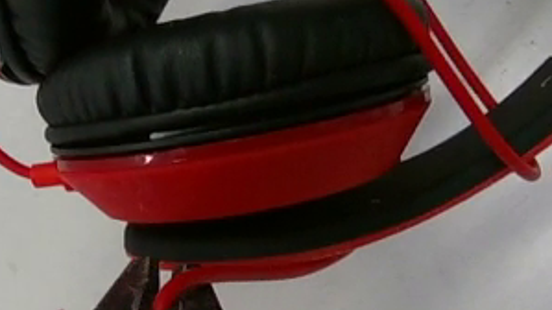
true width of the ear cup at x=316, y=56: 20 millimeters
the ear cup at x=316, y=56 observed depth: 118 millimeters
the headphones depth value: 121 millimeters
